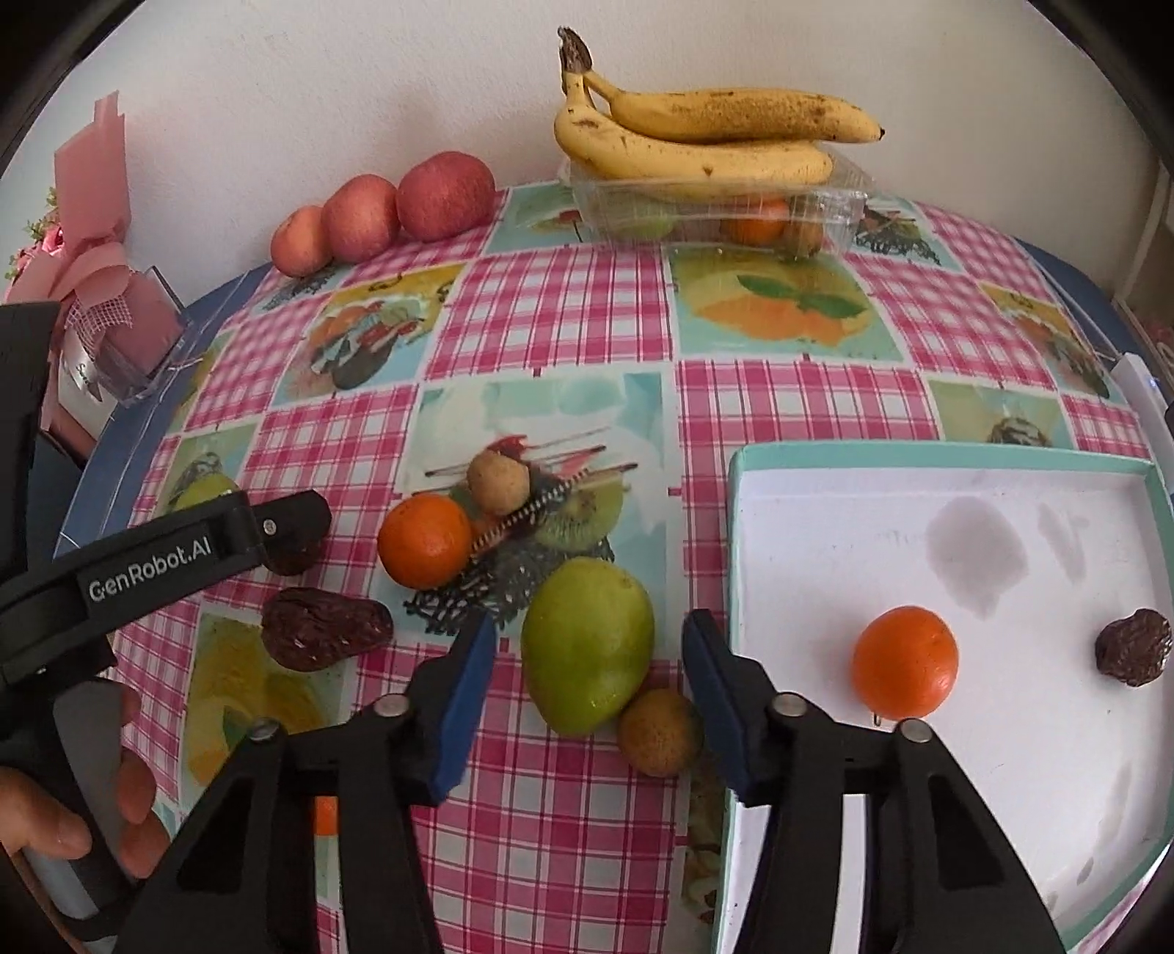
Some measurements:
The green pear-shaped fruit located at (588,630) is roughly 0.036 m across.
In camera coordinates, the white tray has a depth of 0.144 m.
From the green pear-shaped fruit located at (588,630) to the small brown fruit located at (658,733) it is 0.035 m.
